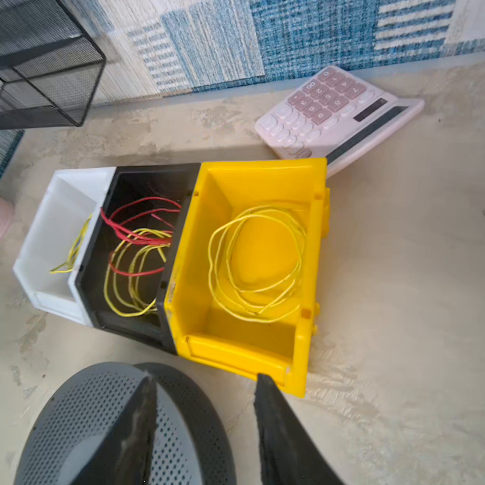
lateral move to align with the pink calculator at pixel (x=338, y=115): 0.15 metres to the right
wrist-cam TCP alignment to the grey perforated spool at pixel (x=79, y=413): 0.12 metres to the left, then 0.16 metres down
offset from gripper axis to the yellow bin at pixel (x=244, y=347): 0.04 metres to the right, then 0.10 metres down
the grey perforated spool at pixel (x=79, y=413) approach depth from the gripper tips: 0.10 metres
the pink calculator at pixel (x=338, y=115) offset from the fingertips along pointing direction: 0.26 metres
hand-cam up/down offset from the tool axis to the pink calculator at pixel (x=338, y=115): 0.07 metres up
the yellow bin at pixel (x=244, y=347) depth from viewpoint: 0.24 metres
